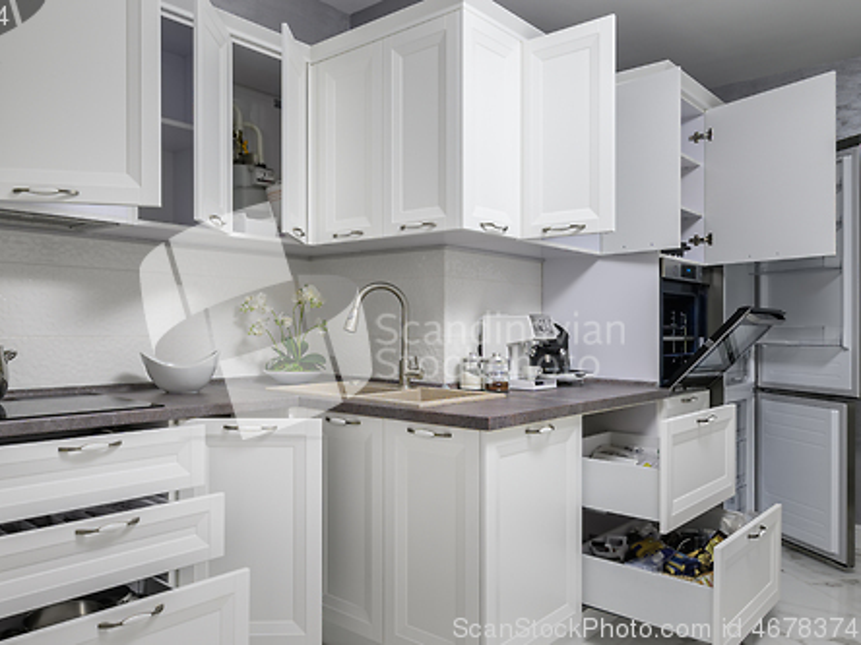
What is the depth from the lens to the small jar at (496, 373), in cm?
244.1
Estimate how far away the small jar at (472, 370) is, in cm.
251.9
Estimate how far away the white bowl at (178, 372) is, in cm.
215.2
